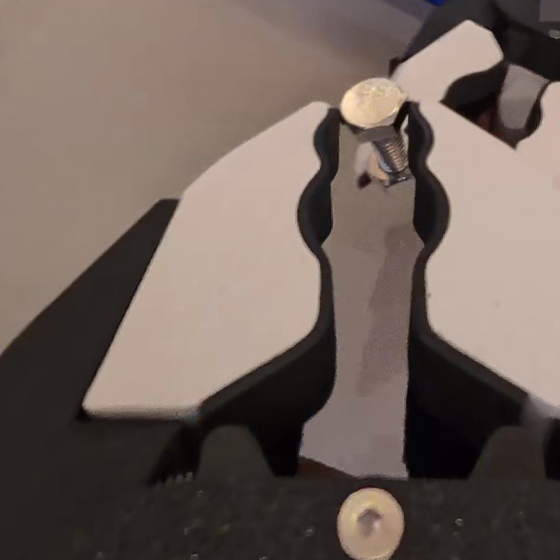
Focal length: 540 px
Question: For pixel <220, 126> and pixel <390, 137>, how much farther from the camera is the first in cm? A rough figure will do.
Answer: Pixel <220, 126> is 20 centimeters farther back.

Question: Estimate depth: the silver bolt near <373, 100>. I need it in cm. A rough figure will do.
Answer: I'd estimate 13 centimeters.

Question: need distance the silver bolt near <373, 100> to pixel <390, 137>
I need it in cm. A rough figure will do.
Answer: Roughly 1 centimeter.

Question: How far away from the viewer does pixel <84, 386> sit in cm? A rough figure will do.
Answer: Maybe 7 centimeters.

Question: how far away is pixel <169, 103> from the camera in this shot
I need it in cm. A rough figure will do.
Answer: Estimated at 33 centimeters.

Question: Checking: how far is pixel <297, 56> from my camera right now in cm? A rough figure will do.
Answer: Close to 36 centimeters.

